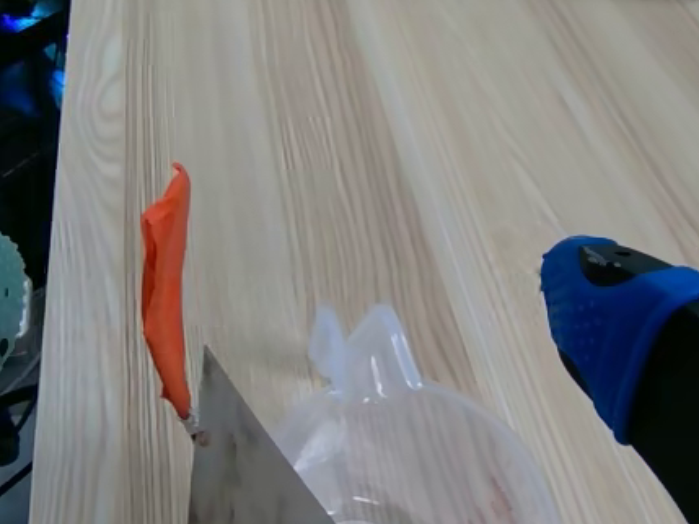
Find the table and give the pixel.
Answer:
(463, 101)
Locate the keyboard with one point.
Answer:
keyboard not visible
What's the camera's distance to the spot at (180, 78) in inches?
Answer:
16.1
